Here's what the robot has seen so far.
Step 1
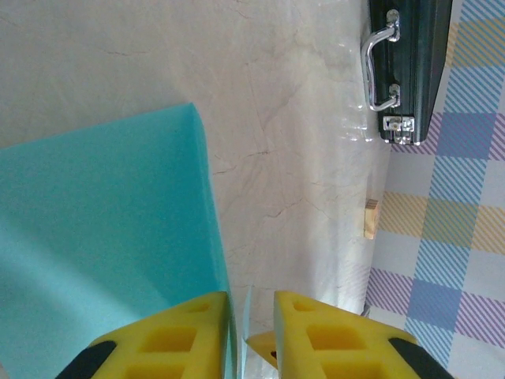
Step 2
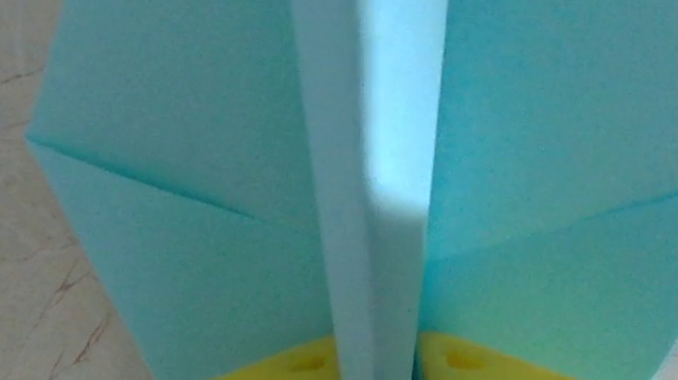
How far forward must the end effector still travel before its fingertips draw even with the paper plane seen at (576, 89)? 14 millimetres
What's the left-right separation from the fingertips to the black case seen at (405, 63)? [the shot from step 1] 189 millimetres right
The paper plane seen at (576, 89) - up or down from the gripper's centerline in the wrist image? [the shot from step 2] up
